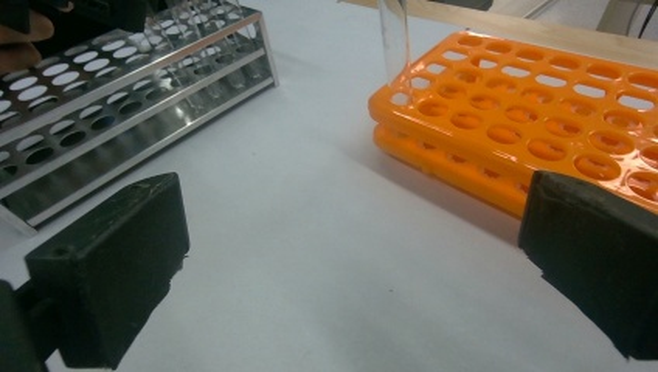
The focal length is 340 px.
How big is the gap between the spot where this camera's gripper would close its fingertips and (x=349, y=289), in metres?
0.091

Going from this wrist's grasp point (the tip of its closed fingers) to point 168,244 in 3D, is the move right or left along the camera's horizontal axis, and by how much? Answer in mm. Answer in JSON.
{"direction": "left", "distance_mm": 46}

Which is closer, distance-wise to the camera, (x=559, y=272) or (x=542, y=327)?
(x=559, y=272)

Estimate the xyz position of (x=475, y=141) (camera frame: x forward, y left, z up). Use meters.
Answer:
(0.187, -0.082, 0.024)

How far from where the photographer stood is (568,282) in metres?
0.073

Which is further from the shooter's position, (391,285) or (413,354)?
(391,285)

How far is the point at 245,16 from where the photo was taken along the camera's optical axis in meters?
0.291

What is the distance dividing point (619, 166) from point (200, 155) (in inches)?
10.90

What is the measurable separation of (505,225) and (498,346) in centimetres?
7.4

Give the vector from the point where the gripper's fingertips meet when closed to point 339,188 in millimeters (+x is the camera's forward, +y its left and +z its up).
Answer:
(128, 1, 5)

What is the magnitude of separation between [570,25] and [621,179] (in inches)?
84.89

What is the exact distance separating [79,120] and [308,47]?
0.245 meters

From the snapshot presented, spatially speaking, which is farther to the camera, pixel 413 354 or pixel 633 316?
pixel 413 354

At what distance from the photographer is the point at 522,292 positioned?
0.175 meters

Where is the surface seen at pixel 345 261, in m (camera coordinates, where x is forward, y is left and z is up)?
(0.200, -0.010, -0.045)

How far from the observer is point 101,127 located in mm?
264

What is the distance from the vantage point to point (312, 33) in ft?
1.386

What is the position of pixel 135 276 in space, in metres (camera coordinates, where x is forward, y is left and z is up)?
(0.067, 0.038, -0.018)

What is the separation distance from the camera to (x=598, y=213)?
0.210ft

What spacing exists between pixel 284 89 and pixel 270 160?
4.10 inches

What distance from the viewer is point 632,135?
0.175 m

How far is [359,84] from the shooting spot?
33.0 centimetres

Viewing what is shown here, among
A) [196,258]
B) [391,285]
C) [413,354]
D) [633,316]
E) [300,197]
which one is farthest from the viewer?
[300,197]

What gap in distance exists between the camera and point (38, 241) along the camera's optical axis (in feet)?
0.787

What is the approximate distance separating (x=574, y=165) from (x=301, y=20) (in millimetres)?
390

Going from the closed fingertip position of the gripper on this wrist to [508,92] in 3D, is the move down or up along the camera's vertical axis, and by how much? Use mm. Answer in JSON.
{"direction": "up", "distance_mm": 66}

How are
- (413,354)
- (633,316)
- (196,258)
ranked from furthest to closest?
(196,258) → (413,354) → (633,316)
